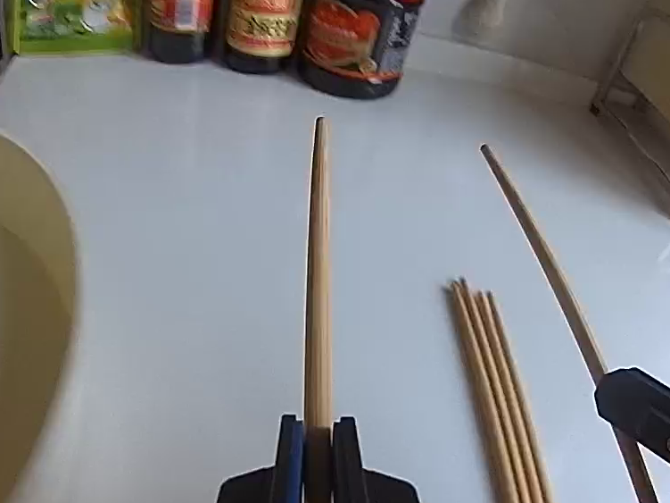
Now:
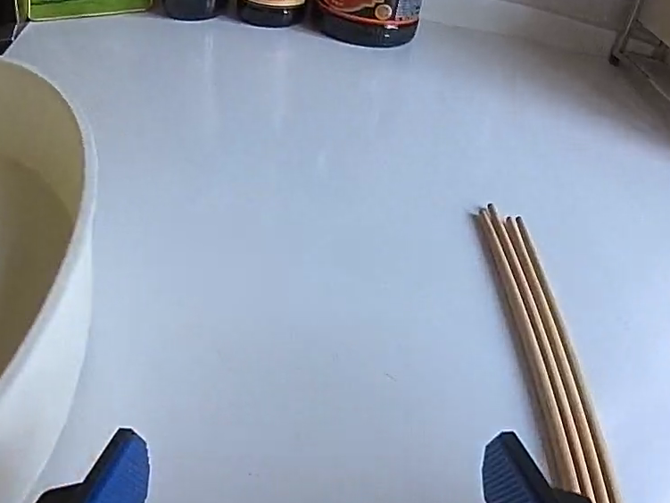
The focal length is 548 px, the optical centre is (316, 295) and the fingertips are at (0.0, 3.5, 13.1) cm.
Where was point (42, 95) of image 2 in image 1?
[28, 169]
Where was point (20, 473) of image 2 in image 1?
out of view
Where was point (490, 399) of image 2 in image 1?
[454, 483]
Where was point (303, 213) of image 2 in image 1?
[283, 285]
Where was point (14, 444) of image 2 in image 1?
out of view
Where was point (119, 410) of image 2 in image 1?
[112, 490]
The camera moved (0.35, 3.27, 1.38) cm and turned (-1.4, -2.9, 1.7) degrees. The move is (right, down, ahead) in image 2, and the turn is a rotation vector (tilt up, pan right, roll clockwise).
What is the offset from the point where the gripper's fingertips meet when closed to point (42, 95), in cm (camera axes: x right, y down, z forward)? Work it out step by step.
Match in image 1: (28, 169)
Lens distortion: too large to triangulate
Estimated depth ≈ 21.5 cm
Right of the camera ≈ -12.5 cm
Down from the camera ≈ -9.1 cm
From the fingertips = (right, down, depth) - fingertips = (-12.5, -9.1, 21.5) - (0.0, 3.5, 13.1) = (-12.5, -12.6, 8.4) cm
Would closing now pinch that exact spot? no
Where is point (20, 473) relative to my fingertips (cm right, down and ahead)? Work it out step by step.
Match in image 1: out of view, so can't triangulate
Estimated depth ≈ 14.6 cm
Right of the camera ≈ -9.2 cm
Down from the camera ≈ 5.5 cm
From the fingertips = (right, down, depth) - fingertips = (-9.2, 5.5, 14.6) - (0.0, 3.5, 13.1) = (-9.2, 2.0, 1.5) cm
Would closing now pinch that exact spot? no
